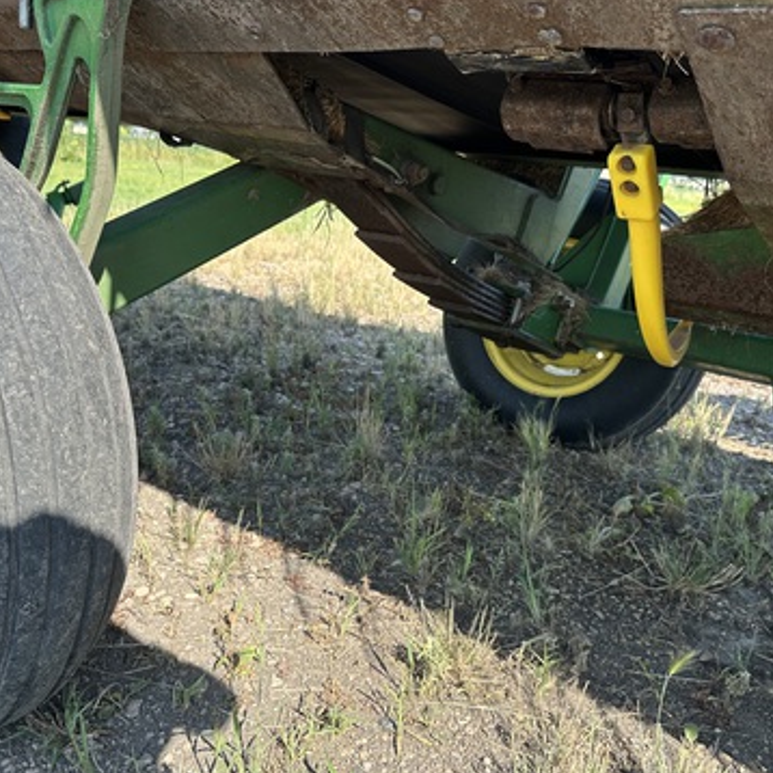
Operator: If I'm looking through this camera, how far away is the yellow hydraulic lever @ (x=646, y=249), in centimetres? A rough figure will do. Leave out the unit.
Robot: 217
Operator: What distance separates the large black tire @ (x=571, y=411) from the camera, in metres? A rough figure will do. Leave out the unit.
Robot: 3.67
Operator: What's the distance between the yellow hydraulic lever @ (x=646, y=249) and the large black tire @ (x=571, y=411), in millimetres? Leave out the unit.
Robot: 1523
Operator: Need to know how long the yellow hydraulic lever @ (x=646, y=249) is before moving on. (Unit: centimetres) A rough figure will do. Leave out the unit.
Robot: 30
